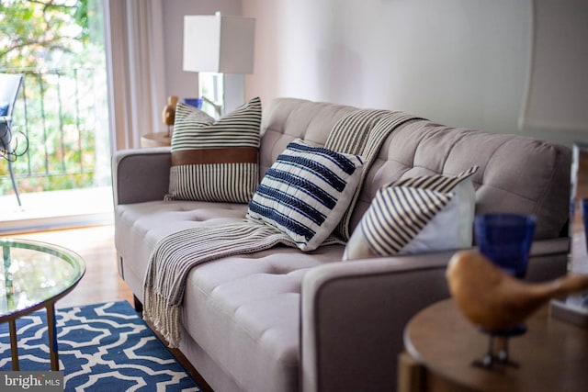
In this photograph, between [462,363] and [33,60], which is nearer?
[462,363]

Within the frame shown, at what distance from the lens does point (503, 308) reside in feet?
3.84

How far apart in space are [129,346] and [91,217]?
7.18 ft

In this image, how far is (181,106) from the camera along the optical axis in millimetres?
3438

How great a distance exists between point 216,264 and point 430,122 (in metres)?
0.87

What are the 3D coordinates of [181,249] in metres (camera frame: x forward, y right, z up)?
(2.48, -0.38, -0.18)

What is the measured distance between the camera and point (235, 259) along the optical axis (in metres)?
2.37

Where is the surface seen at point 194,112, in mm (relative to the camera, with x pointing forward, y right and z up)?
(3408, -461, 387)

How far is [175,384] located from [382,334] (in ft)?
3.49

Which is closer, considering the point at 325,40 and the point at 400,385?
the point at 400,385

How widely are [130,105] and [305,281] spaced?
3.38 m

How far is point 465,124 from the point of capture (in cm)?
284

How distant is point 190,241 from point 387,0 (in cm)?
148

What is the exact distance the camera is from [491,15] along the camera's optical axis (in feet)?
8.69

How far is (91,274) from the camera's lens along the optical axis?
379 centimetres

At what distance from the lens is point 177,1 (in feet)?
15.6

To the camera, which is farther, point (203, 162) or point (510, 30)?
point (203, 162)

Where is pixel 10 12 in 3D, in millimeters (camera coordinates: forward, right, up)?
(4527, -1742, 1129)

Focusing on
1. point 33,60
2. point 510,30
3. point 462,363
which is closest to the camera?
point 462,363

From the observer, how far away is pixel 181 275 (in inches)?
92.5

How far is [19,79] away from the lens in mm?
4469

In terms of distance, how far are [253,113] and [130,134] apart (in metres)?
1.75

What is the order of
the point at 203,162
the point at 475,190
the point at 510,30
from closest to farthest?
the point at 475,190 < the point at 510,30 < the point at 203,162
